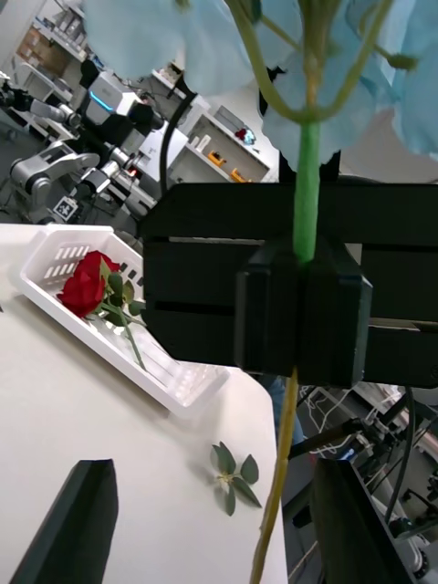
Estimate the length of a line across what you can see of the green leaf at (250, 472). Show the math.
Actual size ≈ 3.7 cm
Opposite edges: (244, 462), (256, 481)
Apparent size = √((256 − 244)² + (481 − 462)²) = 22 px
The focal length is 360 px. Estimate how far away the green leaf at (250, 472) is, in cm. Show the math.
Depth = focal length × actual size / apparent size = 360 × 3.7 / 22 = 60.5 cm
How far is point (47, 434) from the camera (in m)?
0.387
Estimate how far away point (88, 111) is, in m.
1.923
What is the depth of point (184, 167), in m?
5.450
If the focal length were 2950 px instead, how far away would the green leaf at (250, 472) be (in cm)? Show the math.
Depth = focal length × actual size / apparent size = 2950 × 3.7 / 22 = 496.1 cm
